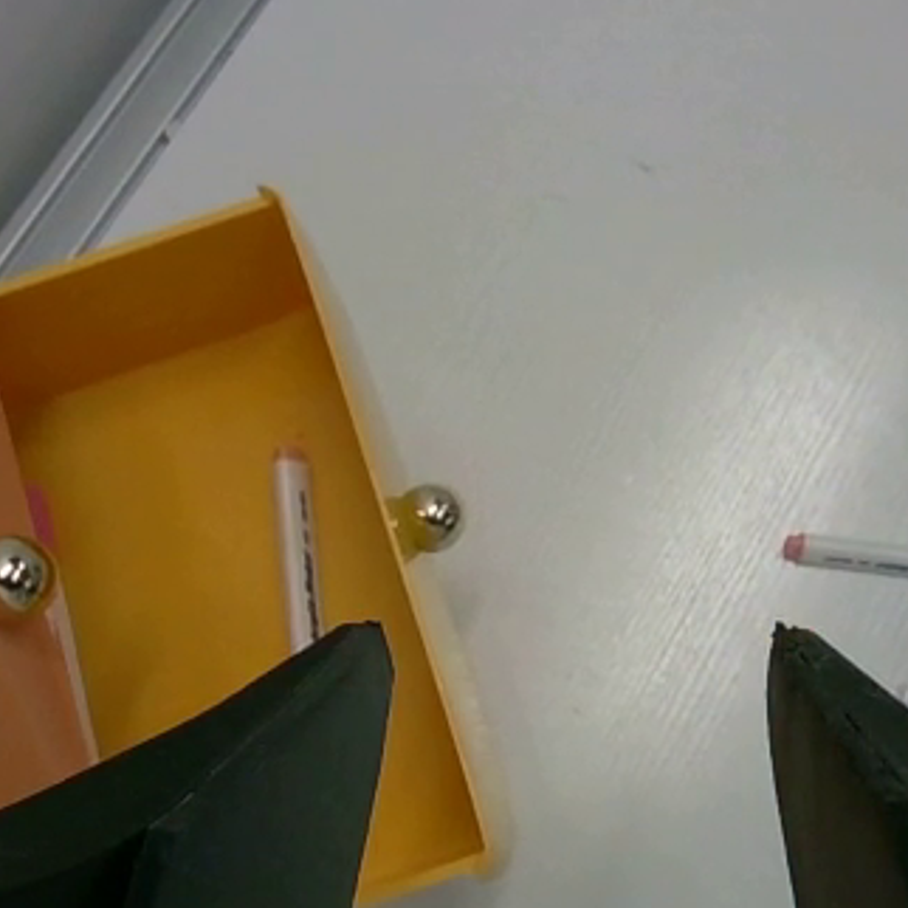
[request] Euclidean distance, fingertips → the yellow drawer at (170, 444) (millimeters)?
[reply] 300
